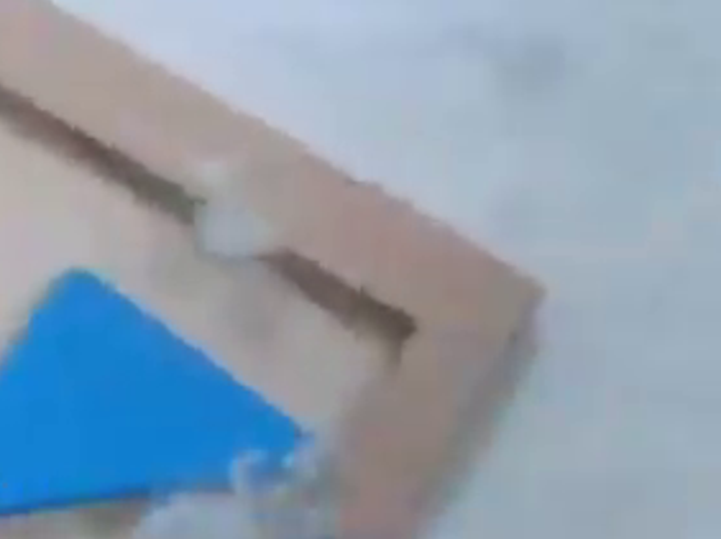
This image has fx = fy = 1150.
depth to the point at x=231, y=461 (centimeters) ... 12.8
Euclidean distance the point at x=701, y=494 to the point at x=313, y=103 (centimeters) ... 6.2
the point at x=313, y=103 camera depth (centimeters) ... 13.0
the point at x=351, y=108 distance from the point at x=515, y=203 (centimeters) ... 2.1
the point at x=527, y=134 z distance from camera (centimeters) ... 13.0
